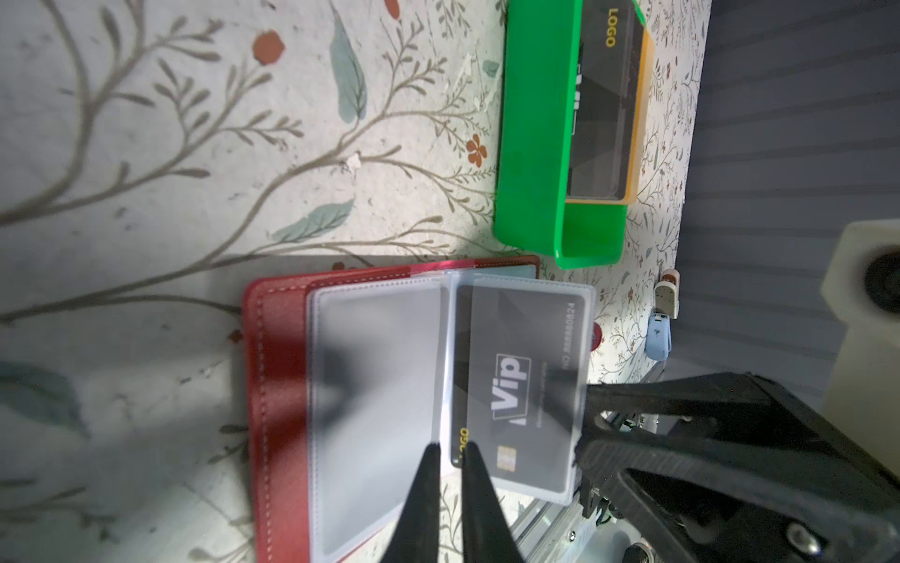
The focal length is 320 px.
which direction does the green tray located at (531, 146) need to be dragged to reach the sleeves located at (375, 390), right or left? left
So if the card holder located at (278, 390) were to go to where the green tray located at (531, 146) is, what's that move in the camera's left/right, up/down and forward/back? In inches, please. 3.4 inches to the right; 3.4 inches up; 2.0 inches forward
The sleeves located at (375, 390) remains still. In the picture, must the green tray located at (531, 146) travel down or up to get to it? down
